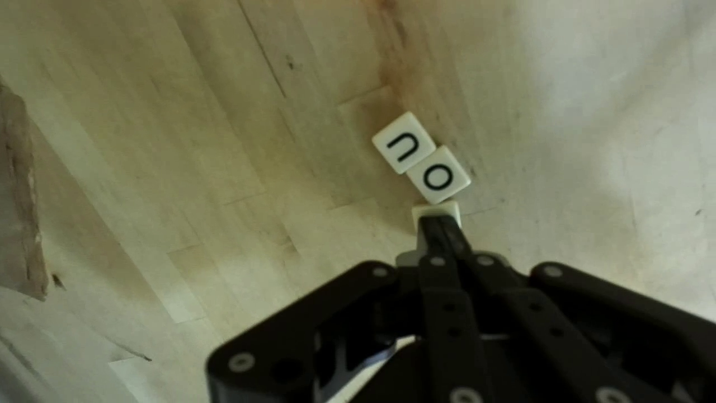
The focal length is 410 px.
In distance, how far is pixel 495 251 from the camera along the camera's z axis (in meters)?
0.175

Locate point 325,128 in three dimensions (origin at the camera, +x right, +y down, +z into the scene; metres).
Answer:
(-0.014, -0.030, 0.166)

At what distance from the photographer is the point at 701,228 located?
6.07 inches

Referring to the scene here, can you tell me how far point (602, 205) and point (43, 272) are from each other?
0.942 feet

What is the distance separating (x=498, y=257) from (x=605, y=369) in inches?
2.25

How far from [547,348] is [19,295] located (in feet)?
0.969

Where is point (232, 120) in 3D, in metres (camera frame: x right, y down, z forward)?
(-0.054, -0.035, 0.172)

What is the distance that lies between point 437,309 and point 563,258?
0.328ft

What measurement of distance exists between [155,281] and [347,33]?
0.543 feet

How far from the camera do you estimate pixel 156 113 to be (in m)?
0.177

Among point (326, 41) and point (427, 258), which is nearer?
point (427, 258)

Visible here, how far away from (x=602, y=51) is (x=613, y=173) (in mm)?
45

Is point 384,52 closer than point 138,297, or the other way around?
point 384,52

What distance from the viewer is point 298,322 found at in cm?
9.7

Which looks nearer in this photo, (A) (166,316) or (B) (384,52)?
(B) (384,52)

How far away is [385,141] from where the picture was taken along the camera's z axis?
0.159 metres

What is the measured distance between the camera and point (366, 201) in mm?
177

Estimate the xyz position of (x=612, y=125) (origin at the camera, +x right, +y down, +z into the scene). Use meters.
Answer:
(0.089, -0.027, 0.145)

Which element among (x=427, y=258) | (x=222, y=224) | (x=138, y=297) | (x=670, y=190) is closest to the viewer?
(x=427, y=258)

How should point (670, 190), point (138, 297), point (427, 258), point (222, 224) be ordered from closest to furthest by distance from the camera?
point (427, 258)
point (670, 190)
point (222, 224)
point (138, 297)

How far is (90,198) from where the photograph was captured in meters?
0.205

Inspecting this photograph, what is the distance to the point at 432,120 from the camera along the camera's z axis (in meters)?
0.156

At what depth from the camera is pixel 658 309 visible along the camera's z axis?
4.07 inches
